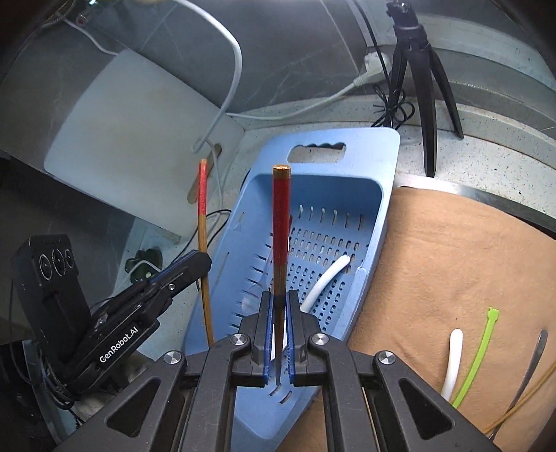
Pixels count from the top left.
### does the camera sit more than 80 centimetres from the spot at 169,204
No.

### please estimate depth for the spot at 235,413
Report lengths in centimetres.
16.7

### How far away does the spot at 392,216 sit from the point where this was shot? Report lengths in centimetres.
20.1

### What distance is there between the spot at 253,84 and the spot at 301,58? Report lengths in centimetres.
11.5

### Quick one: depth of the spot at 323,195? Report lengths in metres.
0.238

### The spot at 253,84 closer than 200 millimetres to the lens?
No.

